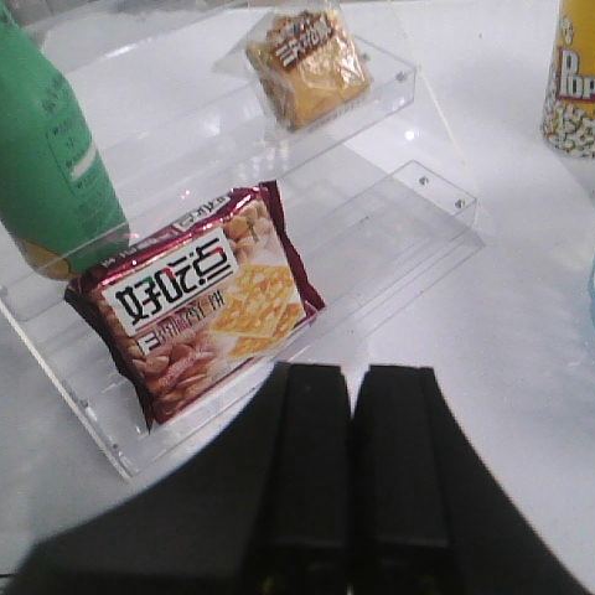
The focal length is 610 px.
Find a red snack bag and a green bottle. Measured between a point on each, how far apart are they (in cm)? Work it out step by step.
Red snack bag: pixel (210, 294), depth ≈ 38.9 cm
Green bottle: pixel (27, 151), depth ≈ 31.3 cm
Offset across the image ≈ 10.6 cm
Depth offset = 38.9 - 31.3 = 7.6 cm
Total distance = √(offset across the image² + depth offset²) = √(10.6² + 7.6²) = 13.0 cm
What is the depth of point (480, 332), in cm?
47.2
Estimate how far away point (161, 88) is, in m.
0.718
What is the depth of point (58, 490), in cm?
39.9
